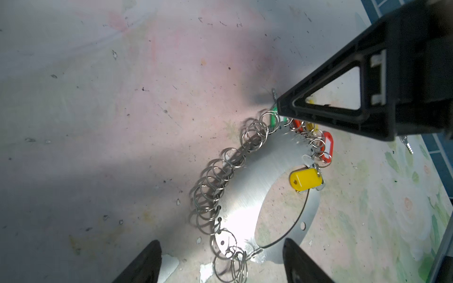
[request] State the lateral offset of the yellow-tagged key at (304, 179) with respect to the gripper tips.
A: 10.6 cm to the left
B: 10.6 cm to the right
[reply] B
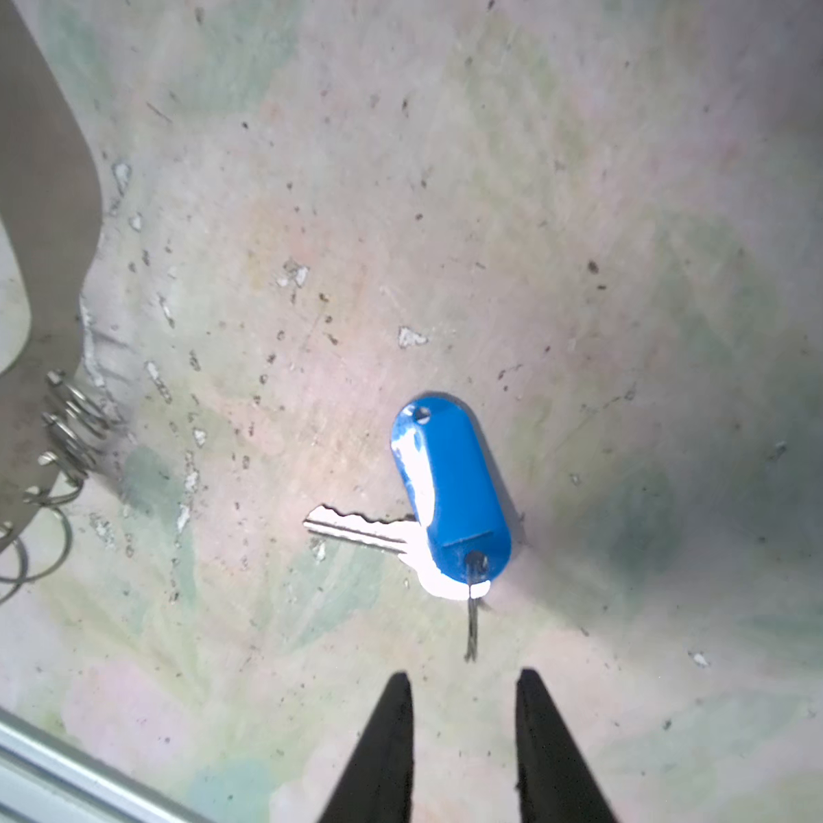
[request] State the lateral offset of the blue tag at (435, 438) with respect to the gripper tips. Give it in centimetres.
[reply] 0.4 cm to the left
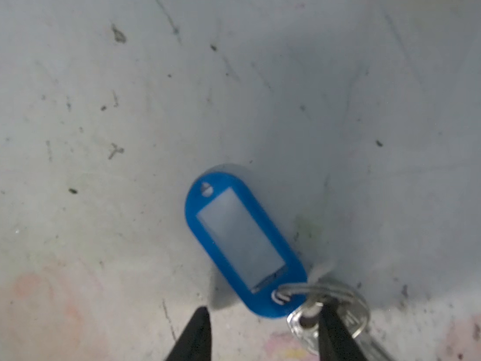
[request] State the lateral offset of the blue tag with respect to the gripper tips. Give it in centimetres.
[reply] 0.7 cm to the left
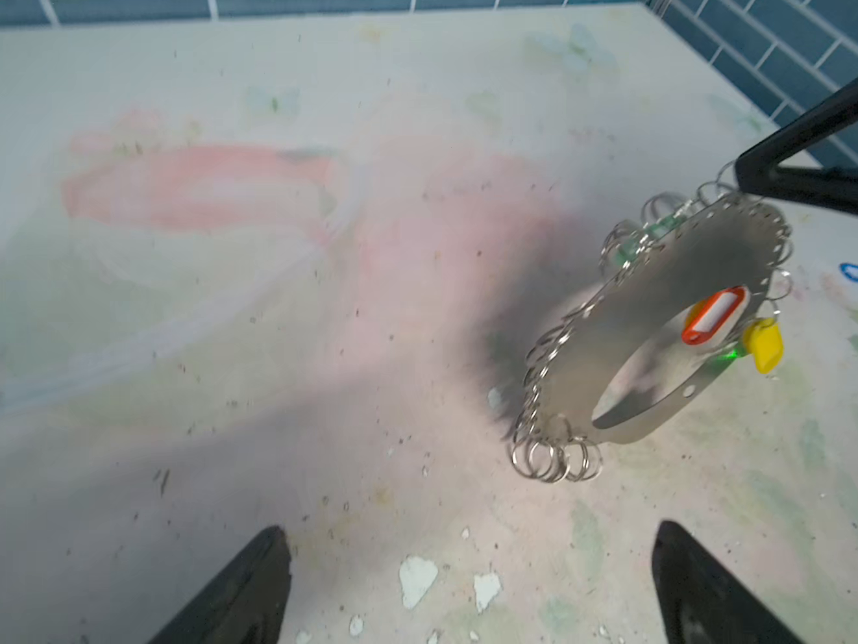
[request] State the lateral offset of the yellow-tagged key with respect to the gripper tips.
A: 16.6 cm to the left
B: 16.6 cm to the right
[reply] B
